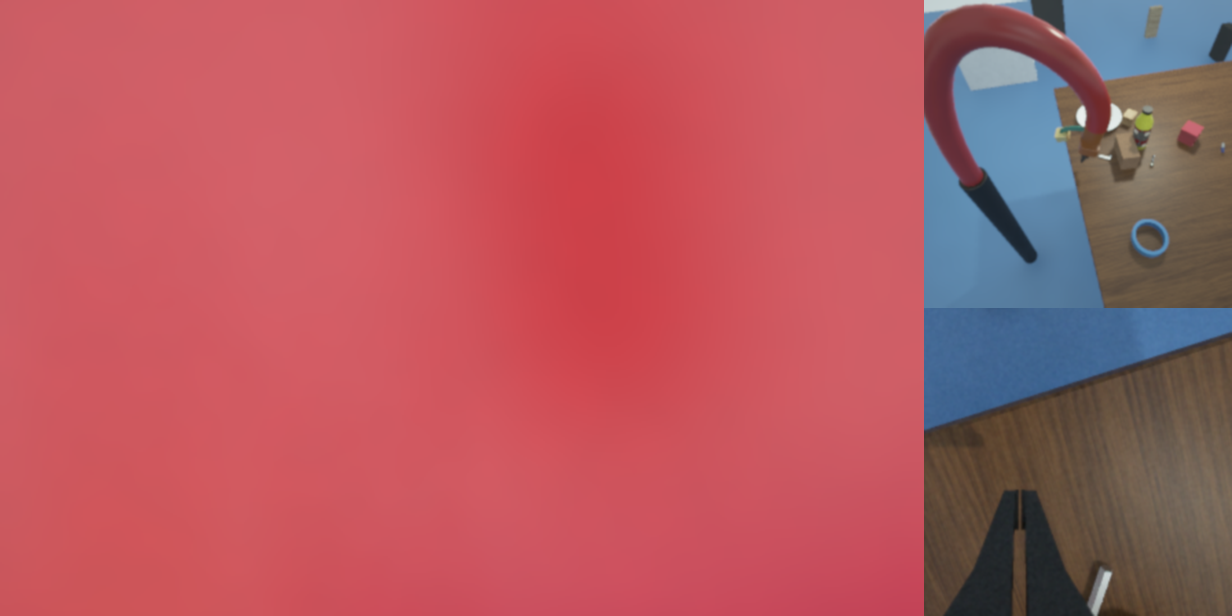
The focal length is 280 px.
Prompt: Looking at this photo, is the hex key @ x=1097, y=596 farther from the camera than the point at x=1068, y=322? True or false?
Response: false

Prompt: I want to know how far the point at x=1104, y=380 is from the camera. Answer in mm. Tell me briefly.
Response: The point at x=1104, y=380 sits about 138 mm away.

Prompt: Guess how far the point at x=927, y=358 is from the lens. Answer in mm. Tell me briefly.
Response: 892 mm, roughly.

Prompt: Could you check if the point at x=1120, y=545 is closer to the camera than 90 mm? True or false?
Response: false

Prompt: Along the viewing direction, how far away is the point at x=1148, y=317 in mm? Tell me briefly.
Response: Maybe 1011 mm.

Prompt: what depth is the point at x=931, y=594 at
Answer in mm. Tell me briefly.
Response: I'd estimate 156 mm.

Prompt: Measure the point at x=1120, y=545 to the hex key @ x=1097, y=596, straight line. Answer in mm. Tell me briefly.
Response: It comes to 30 mm.

Prompt: The point at x=927, y=358 from the point at x=1068, y=322, distance in mm? Tell me briefly.
Response: Just about 529 mm.

